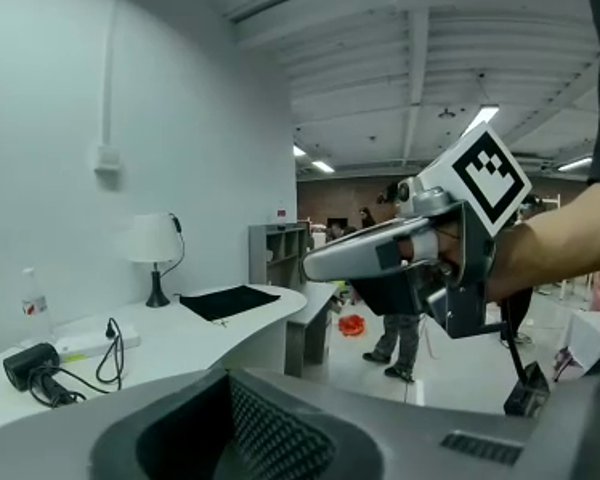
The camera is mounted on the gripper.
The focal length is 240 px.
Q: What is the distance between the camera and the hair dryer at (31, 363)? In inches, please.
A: 10.0
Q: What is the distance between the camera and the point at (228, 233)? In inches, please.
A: 55.2
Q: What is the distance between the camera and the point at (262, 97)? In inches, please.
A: 70.8
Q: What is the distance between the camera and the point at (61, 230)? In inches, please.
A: 20.6
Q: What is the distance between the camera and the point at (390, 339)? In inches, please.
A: 84.7
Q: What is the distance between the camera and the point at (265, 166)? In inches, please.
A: 72.7
